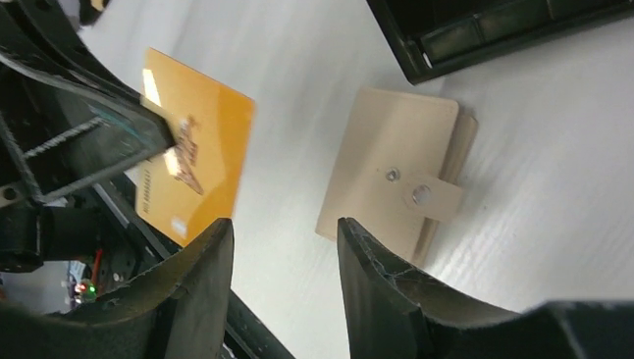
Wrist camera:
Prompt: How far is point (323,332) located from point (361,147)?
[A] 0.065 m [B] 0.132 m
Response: B

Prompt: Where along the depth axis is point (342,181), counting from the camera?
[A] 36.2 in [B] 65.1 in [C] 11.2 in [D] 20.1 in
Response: C

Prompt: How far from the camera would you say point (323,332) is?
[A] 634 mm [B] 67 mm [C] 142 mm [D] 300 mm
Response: D

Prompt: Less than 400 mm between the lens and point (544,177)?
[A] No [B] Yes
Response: B

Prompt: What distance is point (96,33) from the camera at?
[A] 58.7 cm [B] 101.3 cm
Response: A

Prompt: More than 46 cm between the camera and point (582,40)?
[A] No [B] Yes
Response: A

